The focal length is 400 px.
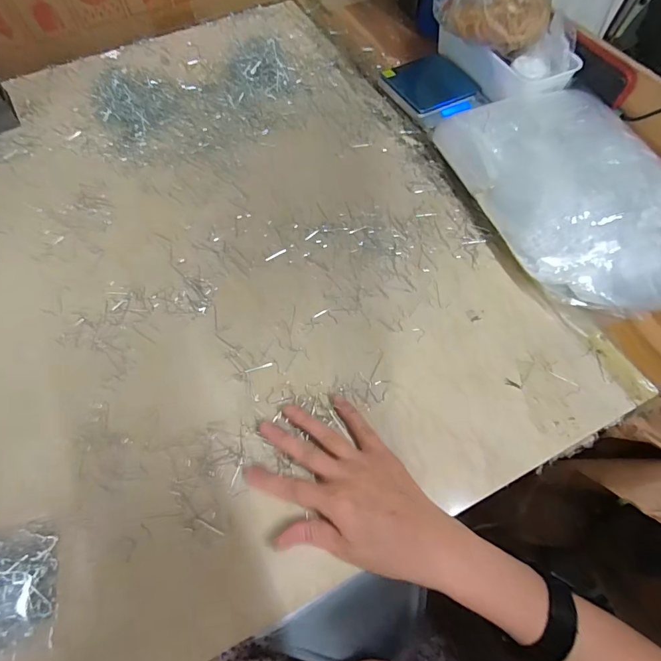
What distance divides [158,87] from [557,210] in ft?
1.732

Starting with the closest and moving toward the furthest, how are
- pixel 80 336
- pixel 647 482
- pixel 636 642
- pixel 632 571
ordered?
1. pixel 636 642
2. pixel 80 336
3. pixel 647 482
4. pixel 632 571

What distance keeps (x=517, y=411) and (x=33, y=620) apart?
1.371ft

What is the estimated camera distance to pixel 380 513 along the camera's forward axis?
0.956ft

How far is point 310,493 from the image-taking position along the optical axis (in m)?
0.308

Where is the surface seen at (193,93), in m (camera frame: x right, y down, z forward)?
(-0.192, -0.331, 0.560)

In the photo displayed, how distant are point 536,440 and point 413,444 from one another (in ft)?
0.355

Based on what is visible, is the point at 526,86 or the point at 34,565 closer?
the point at 34,565

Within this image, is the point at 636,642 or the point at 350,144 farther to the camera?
the point at 350,144

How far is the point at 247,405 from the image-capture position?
36.3cm

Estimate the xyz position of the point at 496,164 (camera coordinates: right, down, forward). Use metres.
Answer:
(0.184, -0.184, 0.455)

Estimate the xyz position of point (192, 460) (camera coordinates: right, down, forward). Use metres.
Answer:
(-0.118, 0.111, 0.341)

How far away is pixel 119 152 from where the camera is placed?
511mm

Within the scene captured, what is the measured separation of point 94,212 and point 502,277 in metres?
0.471

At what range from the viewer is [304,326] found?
40.4 centimetres

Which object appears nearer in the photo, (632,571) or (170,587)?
(170,587)

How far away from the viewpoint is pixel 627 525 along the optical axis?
566 mm

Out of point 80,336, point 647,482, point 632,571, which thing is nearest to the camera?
point 80,336

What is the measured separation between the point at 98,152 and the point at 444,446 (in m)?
0.539

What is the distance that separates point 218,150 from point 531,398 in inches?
18.21

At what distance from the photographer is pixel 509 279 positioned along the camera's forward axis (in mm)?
435

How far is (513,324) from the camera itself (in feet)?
1.356

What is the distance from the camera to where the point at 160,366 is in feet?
1.248
